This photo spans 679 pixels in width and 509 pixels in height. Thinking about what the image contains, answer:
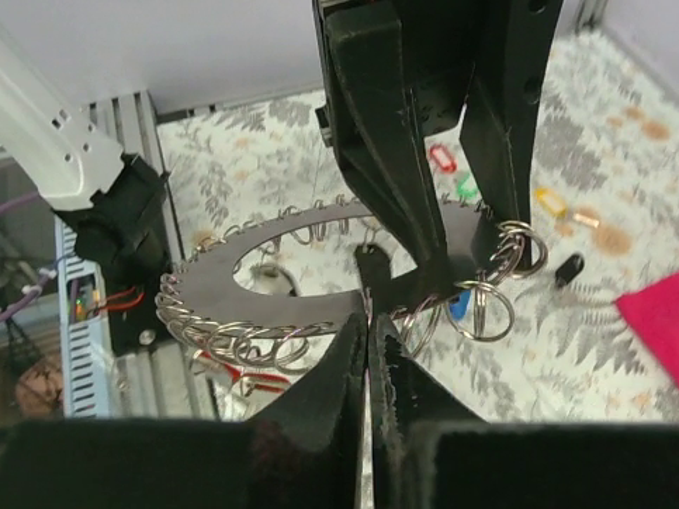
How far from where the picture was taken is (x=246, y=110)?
2.503 feet

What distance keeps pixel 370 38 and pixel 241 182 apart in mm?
540

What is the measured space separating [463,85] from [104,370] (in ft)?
1.517

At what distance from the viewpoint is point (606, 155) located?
0.701 metres

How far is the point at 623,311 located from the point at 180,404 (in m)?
0.454

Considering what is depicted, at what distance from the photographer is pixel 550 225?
63.5 centimetres

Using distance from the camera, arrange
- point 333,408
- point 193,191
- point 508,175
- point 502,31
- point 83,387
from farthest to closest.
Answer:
1. point 193,191
2. point 83,387
3. point 508,175
4. point 502,31
5. point 333,408

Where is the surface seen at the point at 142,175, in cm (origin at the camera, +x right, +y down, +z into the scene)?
(-17.8, -7.2, 50.9)

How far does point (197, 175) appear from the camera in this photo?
695 mm

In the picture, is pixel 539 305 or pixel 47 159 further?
pixel 539 305

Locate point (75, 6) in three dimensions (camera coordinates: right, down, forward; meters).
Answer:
(-0.316, -0.297, 0.672)

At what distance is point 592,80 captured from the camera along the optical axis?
78.9 cm

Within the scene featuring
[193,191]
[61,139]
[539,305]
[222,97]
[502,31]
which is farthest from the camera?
[222,97]

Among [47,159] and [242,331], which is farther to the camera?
[47,159]

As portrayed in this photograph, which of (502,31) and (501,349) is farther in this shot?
(501,349)

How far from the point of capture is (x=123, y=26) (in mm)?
708

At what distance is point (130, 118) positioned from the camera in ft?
2.466

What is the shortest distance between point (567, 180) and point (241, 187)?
0.406 metres

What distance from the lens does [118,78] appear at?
0.762 m

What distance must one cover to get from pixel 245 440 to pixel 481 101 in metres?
0.194

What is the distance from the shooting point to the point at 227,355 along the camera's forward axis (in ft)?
0.601

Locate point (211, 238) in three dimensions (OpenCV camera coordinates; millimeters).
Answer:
(-145, -18, 637)

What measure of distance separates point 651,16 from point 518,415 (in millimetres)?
658
